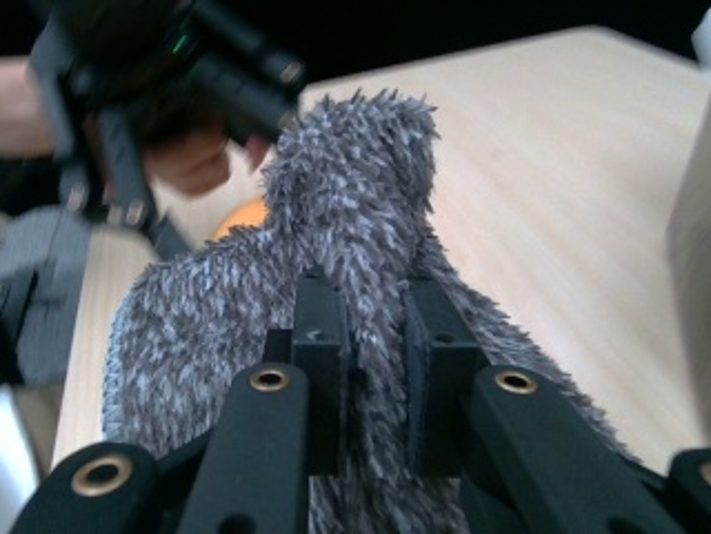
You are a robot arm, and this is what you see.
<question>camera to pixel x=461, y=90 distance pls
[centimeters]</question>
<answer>approximately 52.2 cm</answer>
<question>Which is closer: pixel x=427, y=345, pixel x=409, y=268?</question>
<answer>pixel x=427, y=345</answer>
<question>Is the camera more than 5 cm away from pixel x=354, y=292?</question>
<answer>yes</answer>
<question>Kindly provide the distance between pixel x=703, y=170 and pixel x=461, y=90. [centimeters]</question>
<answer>approximately 29.5 cm</answer>
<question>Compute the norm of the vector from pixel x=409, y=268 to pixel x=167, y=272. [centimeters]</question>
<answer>approximately 5.1 cm</answer>
